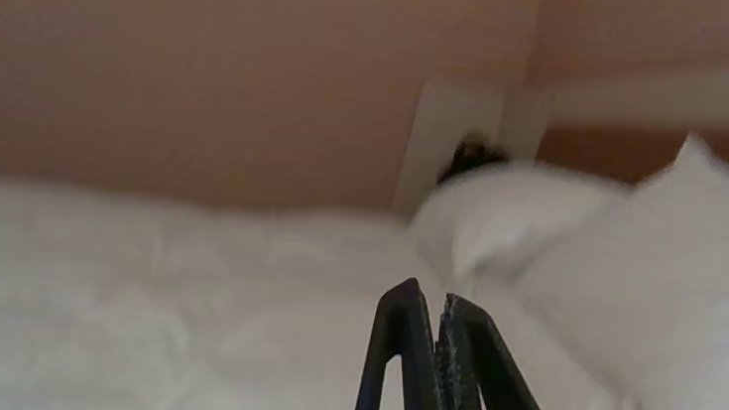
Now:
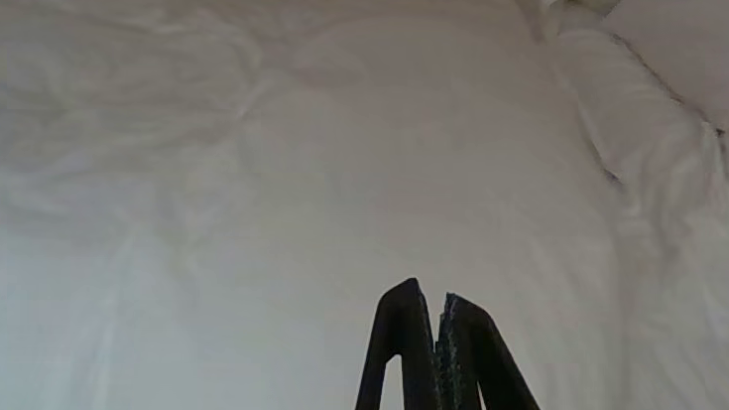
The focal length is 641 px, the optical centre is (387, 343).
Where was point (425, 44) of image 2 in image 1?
[350, 329]
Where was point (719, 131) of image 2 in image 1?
[638, 406]
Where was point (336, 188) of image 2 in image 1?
out of view
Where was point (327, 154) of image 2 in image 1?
out of view
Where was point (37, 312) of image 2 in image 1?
out of view
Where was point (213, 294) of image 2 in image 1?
out of view
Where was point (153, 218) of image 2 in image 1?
out of view
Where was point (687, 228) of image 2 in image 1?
out of view
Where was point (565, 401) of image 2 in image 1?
out of view
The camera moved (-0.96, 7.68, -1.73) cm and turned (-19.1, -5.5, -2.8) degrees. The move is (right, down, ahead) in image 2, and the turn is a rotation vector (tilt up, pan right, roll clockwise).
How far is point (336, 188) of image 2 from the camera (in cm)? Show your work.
Match in image 1: out of view, so can't triangulate
Depth by eye ≈ 50.0 cm
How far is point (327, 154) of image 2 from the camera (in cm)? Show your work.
Match in image 1: out of view, so can't triangulate
Depth by eye ≈ 52.6 cm
